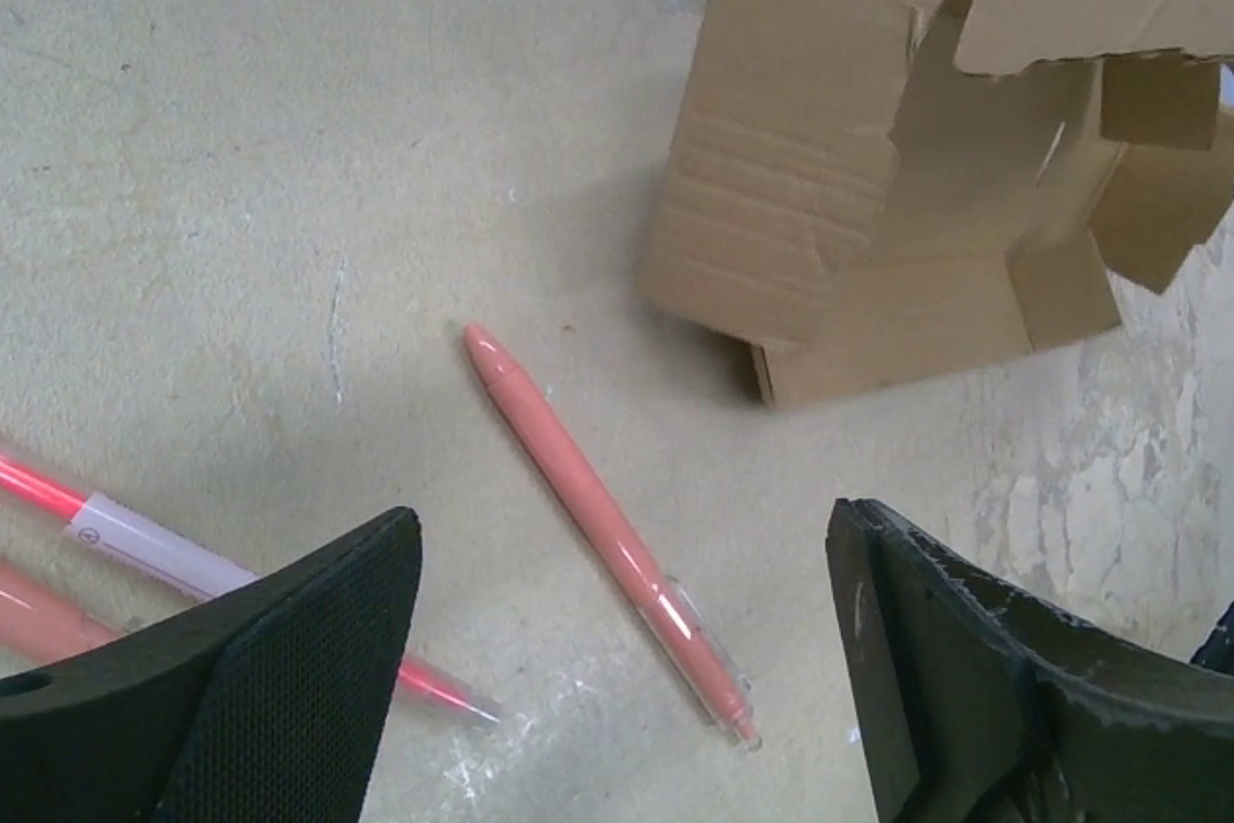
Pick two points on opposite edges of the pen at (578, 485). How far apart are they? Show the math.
Physical size ≈ 15.0 cm
Edges: (465, 327), (760, 741)
Apparent size = √((760 − 465)² + (741 − 327)²) = 508 px
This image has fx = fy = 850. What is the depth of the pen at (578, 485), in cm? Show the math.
Depth = focal length × physical size ÷ apparent size = 850 × 15.0 ÷ 508 = 25.1 cm
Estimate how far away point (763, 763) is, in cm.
25.6
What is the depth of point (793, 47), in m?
0.198
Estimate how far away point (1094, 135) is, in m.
0.324
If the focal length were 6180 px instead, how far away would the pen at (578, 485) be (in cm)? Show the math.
Depth = focal length × physical size ÷ apparent size = 6180 × 15.0 ÷ 508 = 182.5 cm
